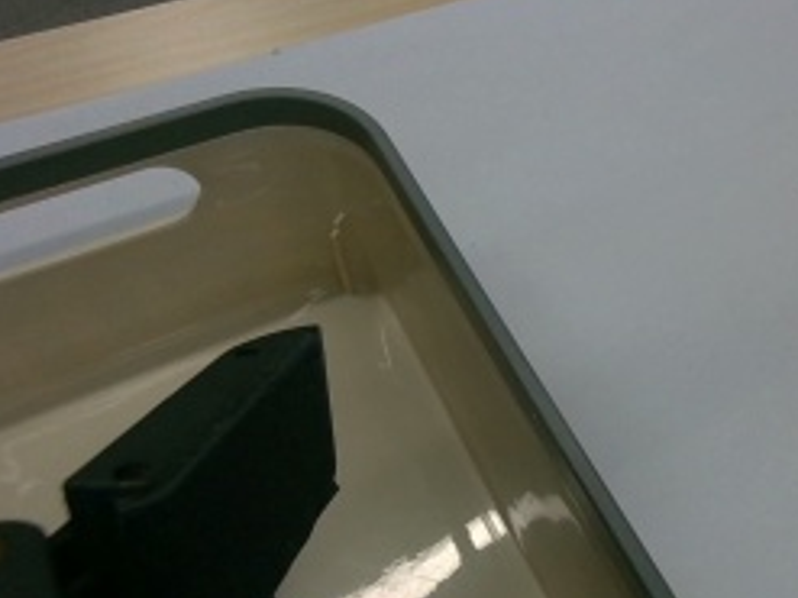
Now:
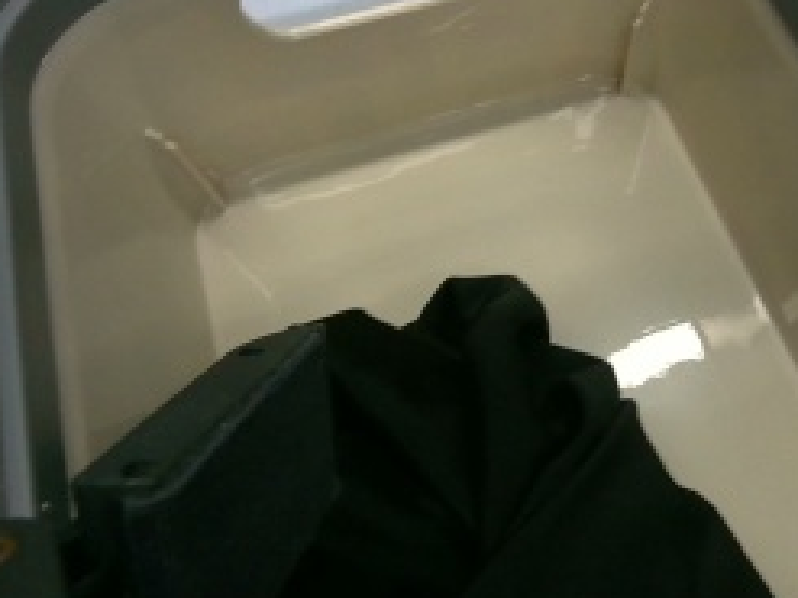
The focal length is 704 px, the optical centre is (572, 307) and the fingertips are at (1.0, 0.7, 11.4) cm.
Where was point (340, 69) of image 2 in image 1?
[22, 316]
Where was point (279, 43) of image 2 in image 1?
out of view
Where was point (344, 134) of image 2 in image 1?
[51, 372]
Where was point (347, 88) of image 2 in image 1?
[37, 332]
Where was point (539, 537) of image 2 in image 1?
out of view
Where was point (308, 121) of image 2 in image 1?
[0, 367]
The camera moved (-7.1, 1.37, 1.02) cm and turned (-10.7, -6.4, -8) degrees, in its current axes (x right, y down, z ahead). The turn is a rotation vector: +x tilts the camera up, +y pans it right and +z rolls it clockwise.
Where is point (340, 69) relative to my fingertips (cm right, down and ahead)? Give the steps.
Same point in image 1: (22, 316)
Lens distortion: small
Without the rotation = (22, 316) rotated by (10.7, 6.4, 8) degrees = (140, 120)
Disparity in x = 140 - 340 = -200 px
Pixels from centre = 140 - 572 = -432 px
Depth = (focal length * move right - pixels from centre * move ahead) / disparity = (704 * (-7.1) - (-432) * 1.02) / (-200) = (-4998.4 - (-440.64)) / (-200) = -4557.76 / (-200) = 22.8 cm
Right of the camera = (x - centre x) * depth / focal length = (340 - 572) * 22.8 / 704 = -7.5 cm
Down from the camera = (y - centre y) * depth / focal length = (69 - 307) * 22.8 / 704 = -7.7 cm
Offset = (right, down, depth) - fingertips = (-7.5, -7.7, 22.8) - (1.0, 0.7, 11.4) = (-8.5, -8.4, 11.4) cm
Would closing now pinch that exact spot? no
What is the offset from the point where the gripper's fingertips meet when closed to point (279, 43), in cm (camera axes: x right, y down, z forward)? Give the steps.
Same point in image 1: out of view, so can't triangulate
Depth ≈ 20.7 cm
Right of the camera = (x - centre x) * depth / focal length = (279 - 572) * 20.7 / 704 = -8.6 cm
Down from the camera = (y - centre y) * depth / focal length = (43 - 307) * 20.7 / 704 = -7.8 cm
Offset = (right, down, depth) - fingertips = (-8.6, -7.8, 20.7) - (1.0, 0.7, 11.4) = (-9.6, -8.5, 9.3) cm
Would closing now pinch that exact spot? no
